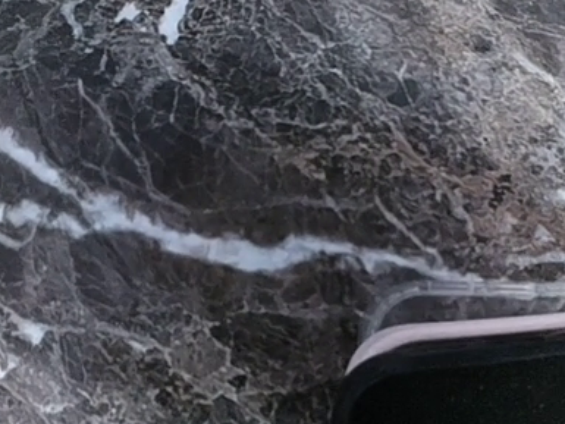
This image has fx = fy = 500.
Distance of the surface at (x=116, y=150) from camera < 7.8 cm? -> no
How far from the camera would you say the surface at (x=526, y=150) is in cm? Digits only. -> 13.7
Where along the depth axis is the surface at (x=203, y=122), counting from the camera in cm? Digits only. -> 13.3
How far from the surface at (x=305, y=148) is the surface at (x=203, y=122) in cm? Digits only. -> 2.8
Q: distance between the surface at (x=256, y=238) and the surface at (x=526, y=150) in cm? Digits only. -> 8.3
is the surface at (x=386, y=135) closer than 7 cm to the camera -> no
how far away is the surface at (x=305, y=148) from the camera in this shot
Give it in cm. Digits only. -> 13.4
